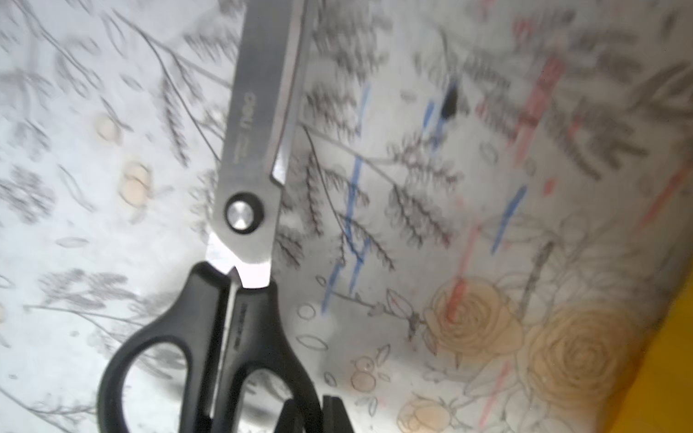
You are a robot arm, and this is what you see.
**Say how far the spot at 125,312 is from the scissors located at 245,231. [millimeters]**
63

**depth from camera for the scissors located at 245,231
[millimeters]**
82

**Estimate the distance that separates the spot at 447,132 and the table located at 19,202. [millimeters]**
144

